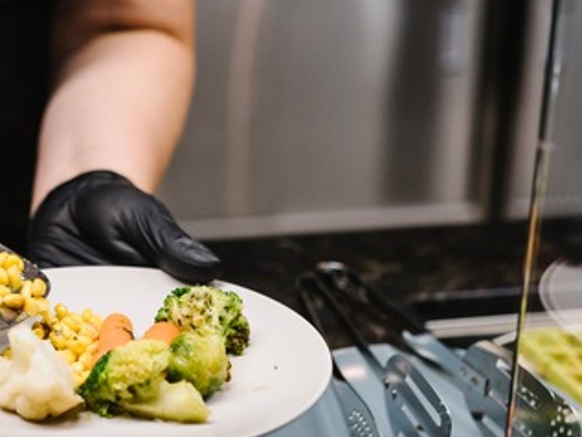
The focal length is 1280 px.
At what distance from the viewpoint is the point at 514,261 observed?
5.41 ft

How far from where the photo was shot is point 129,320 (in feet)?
3.31

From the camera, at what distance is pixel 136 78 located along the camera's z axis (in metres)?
1.63

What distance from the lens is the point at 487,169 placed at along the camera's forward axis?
158 inches

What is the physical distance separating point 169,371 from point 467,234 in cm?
93

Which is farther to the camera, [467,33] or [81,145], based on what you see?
[467,33]

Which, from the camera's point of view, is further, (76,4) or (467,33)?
(467,33)

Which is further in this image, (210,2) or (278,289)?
(210,2)

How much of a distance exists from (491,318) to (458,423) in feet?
1.19

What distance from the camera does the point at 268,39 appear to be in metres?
3.65

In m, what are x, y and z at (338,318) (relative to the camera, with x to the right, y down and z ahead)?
(0.05, 0.10, 1.28)

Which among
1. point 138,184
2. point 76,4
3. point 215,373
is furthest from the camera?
point 76,4

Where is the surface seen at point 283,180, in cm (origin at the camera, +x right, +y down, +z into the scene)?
(-2, -11, 387)

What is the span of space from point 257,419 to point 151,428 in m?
0.07

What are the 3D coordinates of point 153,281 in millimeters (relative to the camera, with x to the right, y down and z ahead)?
(-117, 54, 1080)

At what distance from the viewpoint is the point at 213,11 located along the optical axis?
140 inches

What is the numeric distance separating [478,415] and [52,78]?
3.12 feet

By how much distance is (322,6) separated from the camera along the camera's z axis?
3.66 metres

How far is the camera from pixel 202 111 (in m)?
3.68

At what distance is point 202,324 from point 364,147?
9.73ft

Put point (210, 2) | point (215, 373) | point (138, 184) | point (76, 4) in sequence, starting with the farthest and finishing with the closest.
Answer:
point (210, 2) → point (76, 4) → point (138, 184) → point (215, 373)

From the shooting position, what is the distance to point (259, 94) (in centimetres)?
372

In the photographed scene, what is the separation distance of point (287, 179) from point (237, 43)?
1.56 feet
